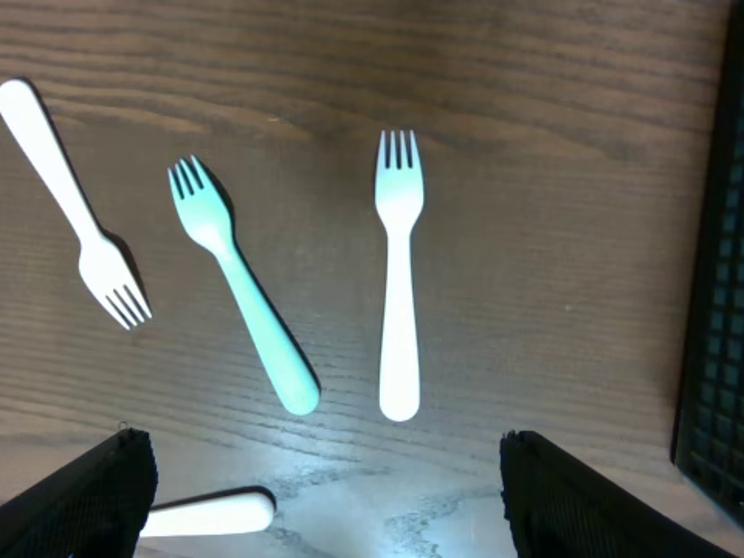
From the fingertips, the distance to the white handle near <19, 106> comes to 29.4 cm.
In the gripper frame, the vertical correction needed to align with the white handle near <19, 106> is 3.5 cm up.
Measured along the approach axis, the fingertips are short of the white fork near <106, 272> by 18.7 cm.
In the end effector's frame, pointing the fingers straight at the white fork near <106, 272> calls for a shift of 12.3 cm left and 4.9 cm down.
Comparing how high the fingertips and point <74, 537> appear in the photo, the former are higher.
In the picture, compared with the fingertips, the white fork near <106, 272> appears higher.
